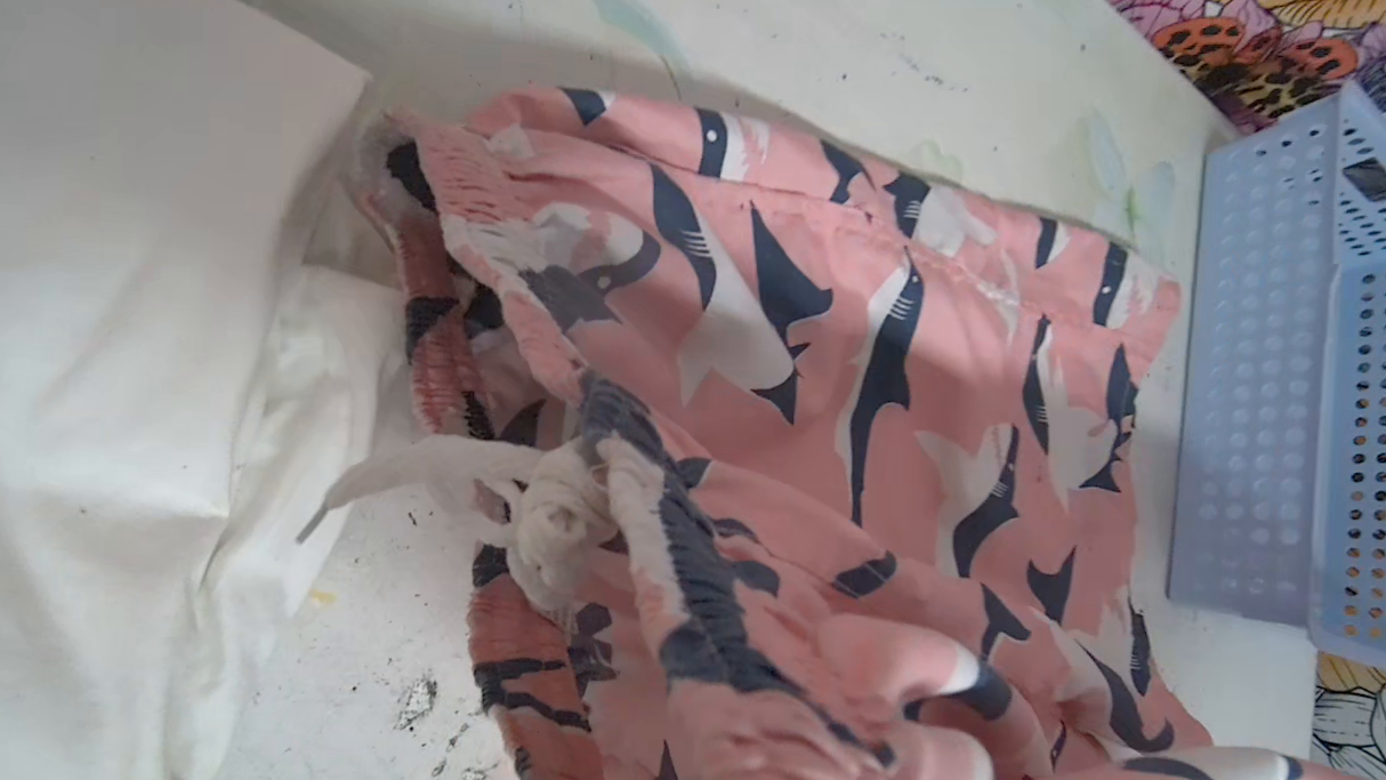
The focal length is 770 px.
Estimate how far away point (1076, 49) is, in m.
0.484
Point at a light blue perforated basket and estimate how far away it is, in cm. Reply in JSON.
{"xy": [1327, 355], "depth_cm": 47.1}
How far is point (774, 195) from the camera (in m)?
0.327
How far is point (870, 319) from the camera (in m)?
0.354
